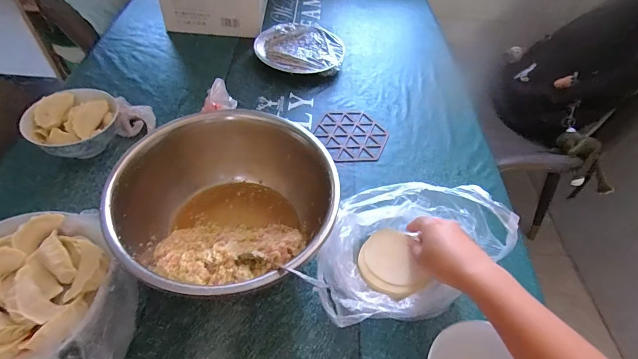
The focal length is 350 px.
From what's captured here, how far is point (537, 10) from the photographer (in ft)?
3.547

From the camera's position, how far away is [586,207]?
3.916 feet

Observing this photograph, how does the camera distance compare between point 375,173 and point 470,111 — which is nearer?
point 375,173

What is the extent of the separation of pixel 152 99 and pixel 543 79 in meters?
1.097

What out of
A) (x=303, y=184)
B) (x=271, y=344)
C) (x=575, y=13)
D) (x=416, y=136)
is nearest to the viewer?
(x=271, y=344)

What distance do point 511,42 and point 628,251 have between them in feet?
2.434

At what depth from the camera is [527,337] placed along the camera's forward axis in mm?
275

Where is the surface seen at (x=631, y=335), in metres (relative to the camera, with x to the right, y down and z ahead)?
(0.972, 0.485, 1.106)

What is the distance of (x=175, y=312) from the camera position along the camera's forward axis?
41.3 cm

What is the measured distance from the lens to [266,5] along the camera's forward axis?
0.911 m

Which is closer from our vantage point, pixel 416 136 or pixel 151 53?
pixel 416 136

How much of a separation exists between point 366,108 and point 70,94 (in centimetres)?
49.4

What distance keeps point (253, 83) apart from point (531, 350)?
0.609 metres

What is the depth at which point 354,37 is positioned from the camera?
0.854 metres

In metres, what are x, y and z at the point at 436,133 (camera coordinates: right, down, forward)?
(0.214, -0.085, 0.648)

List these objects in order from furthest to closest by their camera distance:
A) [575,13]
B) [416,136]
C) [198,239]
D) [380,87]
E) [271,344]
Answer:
[575,13] > [380,87] > [416,136] > [198,239] > [271,344]

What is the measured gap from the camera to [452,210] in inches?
18.40

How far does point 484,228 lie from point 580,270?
3.595 ft

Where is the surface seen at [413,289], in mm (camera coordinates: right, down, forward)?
(112, 130, 419)

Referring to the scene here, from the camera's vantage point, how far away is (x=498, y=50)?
1.176 metres

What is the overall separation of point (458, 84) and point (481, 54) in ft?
1.858

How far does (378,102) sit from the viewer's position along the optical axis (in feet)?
2.291

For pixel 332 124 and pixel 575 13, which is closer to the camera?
pixel 332 124
